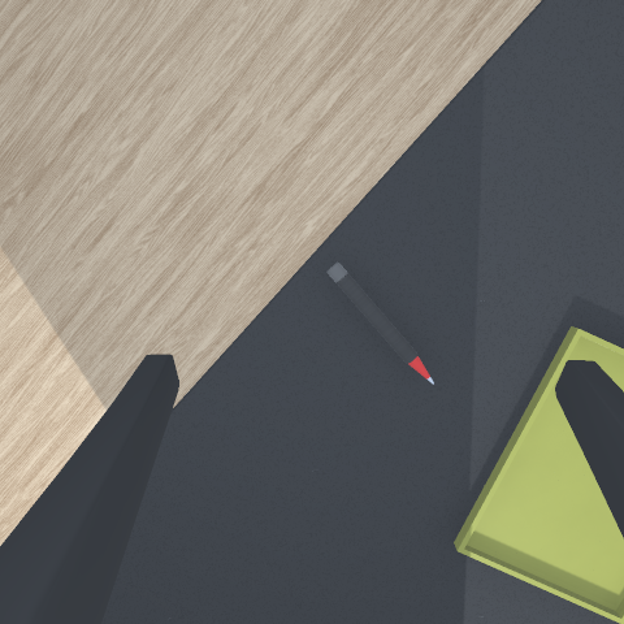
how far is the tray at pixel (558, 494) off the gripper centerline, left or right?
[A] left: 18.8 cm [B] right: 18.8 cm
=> [B] right: 18.8 cm
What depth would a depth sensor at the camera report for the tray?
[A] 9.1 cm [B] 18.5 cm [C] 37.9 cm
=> [C] 37.9 cm
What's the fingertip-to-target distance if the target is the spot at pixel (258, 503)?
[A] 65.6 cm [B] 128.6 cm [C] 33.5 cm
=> [C] 33.5 cm
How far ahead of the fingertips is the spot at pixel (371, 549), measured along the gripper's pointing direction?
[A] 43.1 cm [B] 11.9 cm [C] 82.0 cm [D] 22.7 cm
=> [B] 11.9 cm
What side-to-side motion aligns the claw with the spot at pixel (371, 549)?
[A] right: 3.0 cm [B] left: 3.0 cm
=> [A] right: 3.0 cm
